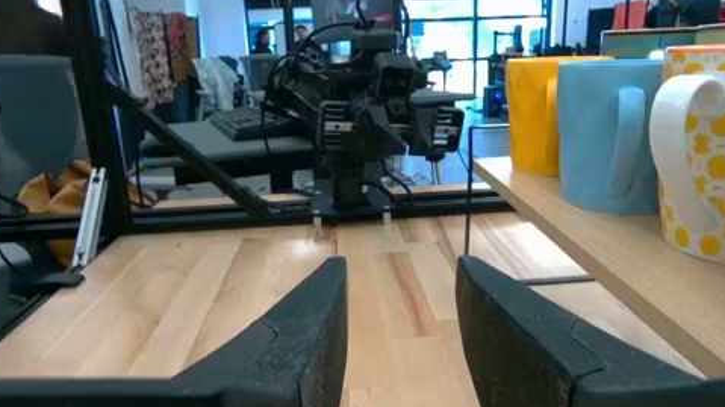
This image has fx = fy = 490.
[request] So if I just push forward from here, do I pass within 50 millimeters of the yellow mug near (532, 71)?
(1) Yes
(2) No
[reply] 2
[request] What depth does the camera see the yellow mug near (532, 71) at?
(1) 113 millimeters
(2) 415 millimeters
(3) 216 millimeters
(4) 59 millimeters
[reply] 2
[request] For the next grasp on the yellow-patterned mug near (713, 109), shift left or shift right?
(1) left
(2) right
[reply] 2
